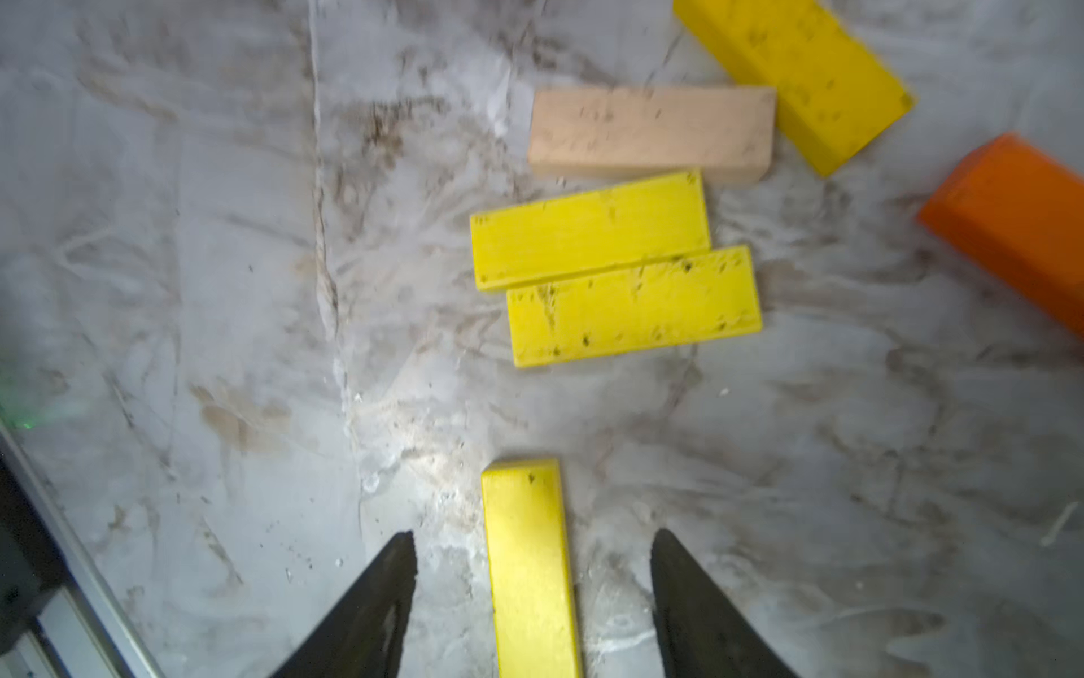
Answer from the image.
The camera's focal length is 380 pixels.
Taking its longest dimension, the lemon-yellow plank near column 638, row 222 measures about 89 mm.
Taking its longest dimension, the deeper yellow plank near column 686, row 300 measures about 89 mm.
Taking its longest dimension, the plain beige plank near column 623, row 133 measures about 89 mm.
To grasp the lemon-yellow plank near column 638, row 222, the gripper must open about 29 mm.
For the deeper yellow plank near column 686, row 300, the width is 28 mm.
